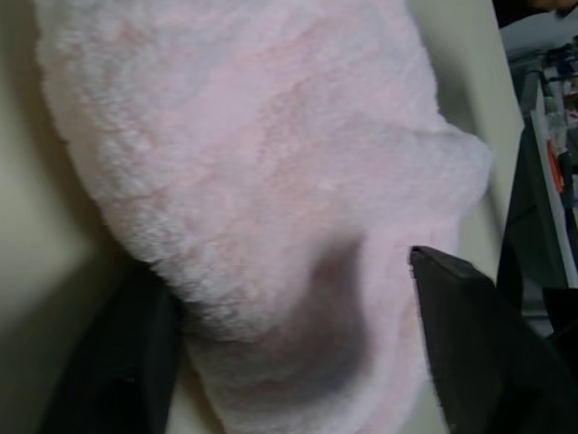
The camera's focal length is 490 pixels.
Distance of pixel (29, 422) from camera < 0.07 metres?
No
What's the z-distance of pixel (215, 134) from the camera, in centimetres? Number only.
10.8
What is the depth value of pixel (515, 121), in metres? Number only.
0.630
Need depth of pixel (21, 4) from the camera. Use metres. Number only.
0.099
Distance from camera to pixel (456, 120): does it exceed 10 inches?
Yes
